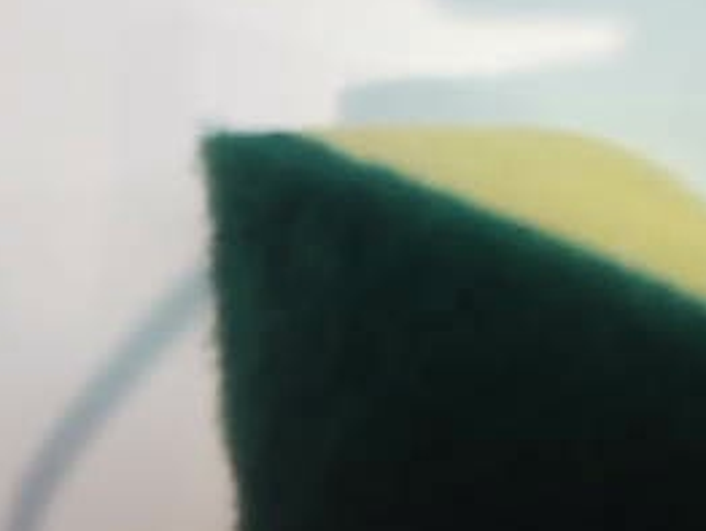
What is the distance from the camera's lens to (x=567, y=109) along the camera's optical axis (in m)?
0.103

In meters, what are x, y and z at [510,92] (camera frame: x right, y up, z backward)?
(0.014, 0.015, -0.106)

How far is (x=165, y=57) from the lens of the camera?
122 mm

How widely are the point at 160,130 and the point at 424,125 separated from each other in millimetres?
28

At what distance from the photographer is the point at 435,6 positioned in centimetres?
10.8

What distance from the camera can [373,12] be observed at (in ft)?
0.364

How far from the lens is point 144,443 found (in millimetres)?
129

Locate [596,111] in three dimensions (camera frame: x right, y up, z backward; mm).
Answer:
(21, 13, -102)

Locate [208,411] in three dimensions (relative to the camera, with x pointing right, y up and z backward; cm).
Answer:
(-1.4, -1.4, -12.5)

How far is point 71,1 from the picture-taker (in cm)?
12.6

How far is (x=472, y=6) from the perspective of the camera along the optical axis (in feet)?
0.349

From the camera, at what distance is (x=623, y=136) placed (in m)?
0.101

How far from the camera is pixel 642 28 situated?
99 mm
